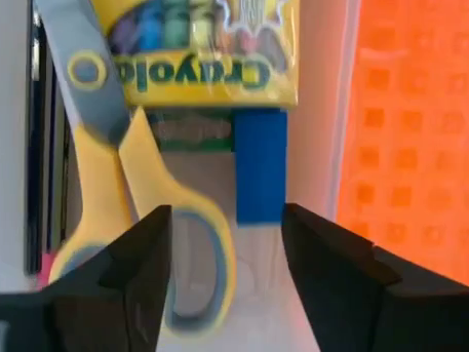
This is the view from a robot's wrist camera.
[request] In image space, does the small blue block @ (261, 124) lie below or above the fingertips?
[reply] In the photo, the small blue block @ (261, 124) is above the fingertips.
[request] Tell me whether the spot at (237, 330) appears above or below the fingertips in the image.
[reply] In the image, the spot at (237, 330) is below the fingertips.
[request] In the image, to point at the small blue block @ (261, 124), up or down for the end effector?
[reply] Camera frame says up.
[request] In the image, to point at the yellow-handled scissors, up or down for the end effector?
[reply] Camera frame says up.
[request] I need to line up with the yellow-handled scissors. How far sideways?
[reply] About 1.5 inches to the left, I think.
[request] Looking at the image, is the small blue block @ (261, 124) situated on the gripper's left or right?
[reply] Right, that's it.
